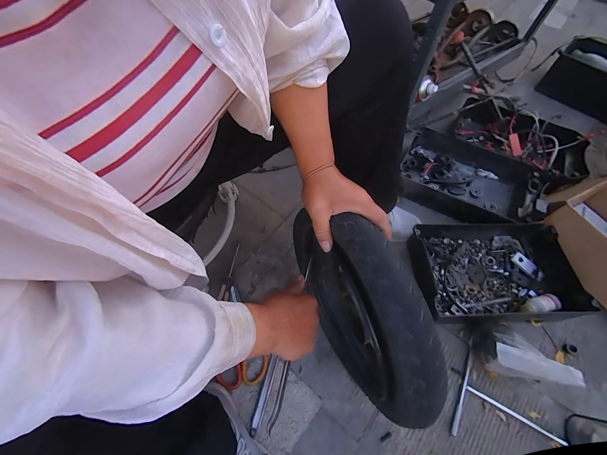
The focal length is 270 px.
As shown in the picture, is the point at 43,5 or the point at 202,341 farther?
the point at 202,341

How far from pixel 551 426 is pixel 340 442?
1.328 ft

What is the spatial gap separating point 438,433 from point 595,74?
1.239 metres

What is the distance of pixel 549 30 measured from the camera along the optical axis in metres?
1.426

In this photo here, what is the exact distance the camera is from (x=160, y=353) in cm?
21.0

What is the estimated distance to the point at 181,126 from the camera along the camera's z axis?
19.4cm

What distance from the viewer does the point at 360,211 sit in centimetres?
33.8

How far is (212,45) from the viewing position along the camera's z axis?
0.602 ft

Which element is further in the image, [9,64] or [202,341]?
[202,341]

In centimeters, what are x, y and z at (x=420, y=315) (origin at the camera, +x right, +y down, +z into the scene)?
(12.1, 9.1, 28.2)

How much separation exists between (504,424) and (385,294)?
0.488 meters

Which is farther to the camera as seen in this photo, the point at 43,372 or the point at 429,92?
the point at 429,92

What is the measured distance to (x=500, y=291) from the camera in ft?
2.115

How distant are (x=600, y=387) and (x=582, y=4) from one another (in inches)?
79.43

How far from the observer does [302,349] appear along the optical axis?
13.94 inches

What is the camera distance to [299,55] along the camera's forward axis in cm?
29.4

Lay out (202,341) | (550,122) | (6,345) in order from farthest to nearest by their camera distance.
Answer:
(550,122) > (202,341) > (6,345)

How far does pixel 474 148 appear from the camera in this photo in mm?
784

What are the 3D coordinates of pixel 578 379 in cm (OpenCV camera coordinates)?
(45.2, 25.0, 44.7)

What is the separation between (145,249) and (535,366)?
0.616 meters

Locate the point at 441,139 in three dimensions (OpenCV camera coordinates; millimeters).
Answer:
(414, -266, 820)

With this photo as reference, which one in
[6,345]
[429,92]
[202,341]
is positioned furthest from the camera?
[429,92]

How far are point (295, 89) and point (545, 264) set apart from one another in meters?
0.707
